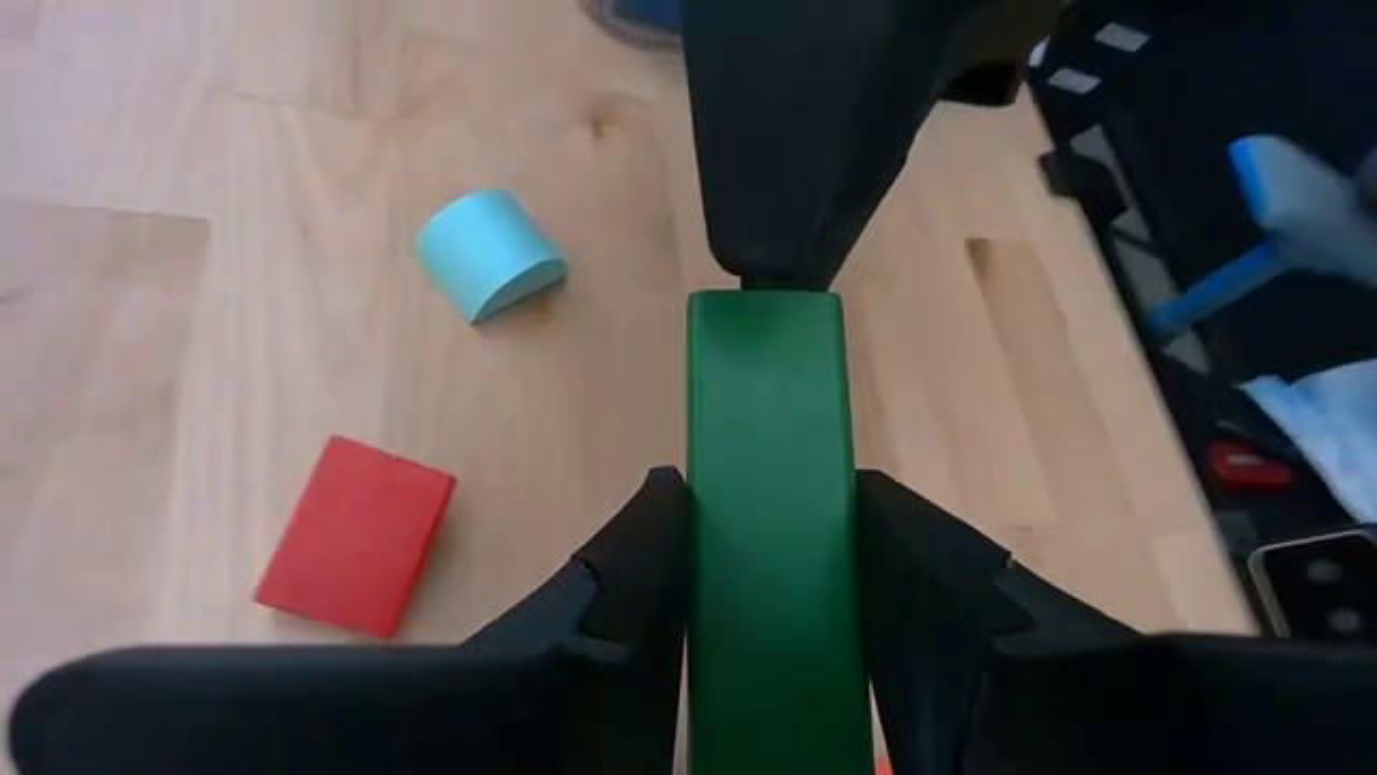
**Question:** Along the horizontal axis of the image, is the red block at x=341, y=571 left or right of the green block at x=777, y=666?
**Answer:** Left

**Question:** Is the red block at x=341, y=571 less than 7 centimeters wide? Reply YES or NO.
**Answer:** YES

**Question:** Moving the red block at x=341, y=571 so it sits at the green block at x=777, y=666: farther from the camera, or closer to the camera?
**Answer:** Closer

